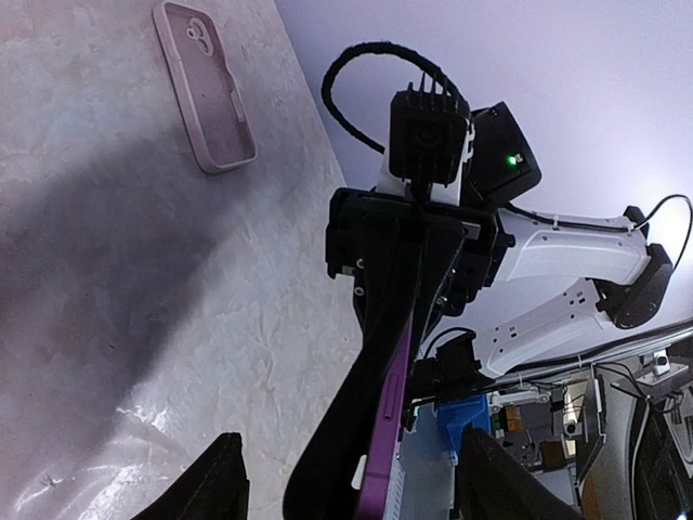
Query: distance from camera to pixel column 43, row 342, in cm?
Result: Depth: 12.5cm.
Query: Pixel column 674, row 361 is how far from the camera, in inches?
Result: The depth is 26.2in.
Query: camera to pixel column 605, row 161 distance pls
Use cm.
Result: Maybe 55.0cm.
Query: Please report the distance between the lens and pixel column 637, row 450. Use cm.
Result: Depth: 334.3cm.
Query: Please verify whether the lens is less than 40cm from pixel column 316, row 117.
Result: no
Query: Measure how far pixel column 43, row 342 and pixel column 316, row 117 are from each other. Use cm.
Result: Just about 49.1cm.
